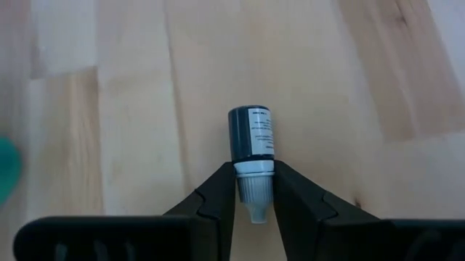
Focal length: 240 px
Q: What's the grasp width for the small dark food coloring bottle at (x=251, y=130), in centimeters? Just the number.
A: 1.6
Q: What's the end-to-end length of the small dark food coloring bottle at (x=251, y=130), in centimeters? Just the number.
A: 4.6
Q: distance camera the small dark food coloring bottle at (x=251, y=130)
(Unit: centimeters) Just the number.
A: 9.3
